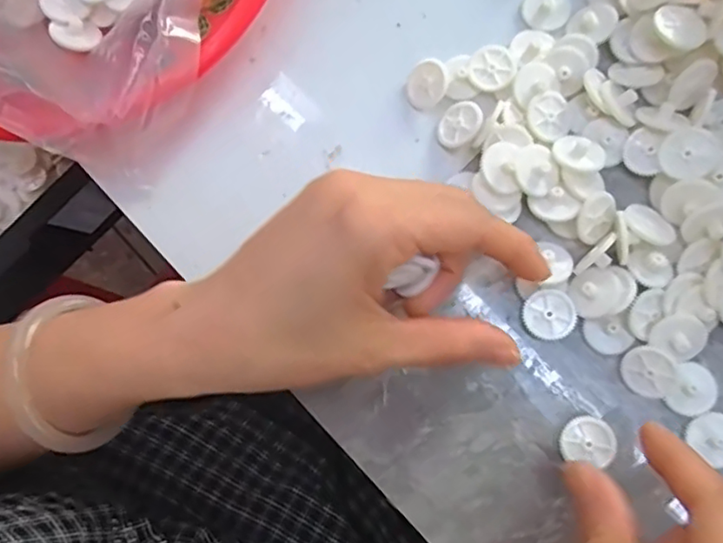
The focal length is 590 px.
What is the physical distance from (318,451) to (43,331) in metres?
0.193

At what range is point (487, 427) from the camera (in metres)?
0.254

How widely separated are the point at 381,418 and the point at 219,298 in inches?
3.73

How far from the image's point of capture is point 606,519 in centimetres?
20.0

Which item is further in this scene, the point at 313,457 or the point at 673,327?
the point at 313,457

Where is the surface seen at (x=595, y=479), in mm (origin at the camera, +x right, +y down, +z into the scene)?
(83, 74, 209)

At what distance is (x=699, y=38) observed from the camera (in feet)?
0.792

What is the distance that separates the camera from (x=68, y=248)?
1.546ft

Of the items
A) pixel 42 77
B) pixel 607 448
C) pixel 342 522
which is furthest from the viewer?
pixel 342 522

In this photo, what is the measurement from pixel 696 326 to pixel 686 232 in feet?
0.126

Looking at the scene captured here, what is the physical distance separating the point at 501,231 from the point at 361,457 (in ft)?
0.390

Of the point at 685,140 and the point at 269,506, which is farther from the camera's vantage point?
the point at 269,506

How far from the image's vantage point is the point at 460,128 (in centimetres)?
26.4

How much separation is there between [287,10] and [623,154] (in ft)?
0.560

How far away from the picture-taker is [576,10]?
0.272m

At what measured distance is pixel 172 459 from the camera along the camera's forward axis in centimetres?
35.5

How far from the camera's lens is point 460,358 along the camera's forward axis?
223 mm

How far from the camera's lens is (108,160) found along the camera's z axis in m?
0.280

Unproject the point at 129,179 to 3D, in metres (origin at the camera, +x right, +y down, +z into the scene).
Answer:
(-0.114, -0.045, 0.288)

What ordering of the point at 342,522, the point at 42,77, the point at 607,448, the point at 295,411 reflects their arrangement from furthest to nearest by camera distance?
1. the point at 295,411
2. the point at 342,522
3. the point at 42,77
4. the point at 607,448

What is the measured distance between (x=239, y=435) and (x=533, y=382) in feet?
0.647

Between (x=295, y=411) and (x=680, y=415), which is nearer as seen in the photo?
(x=680, y=415)

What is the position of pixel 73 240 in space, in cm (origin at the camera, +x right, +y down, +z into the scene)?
(-23.0, -2.5, 46.9)
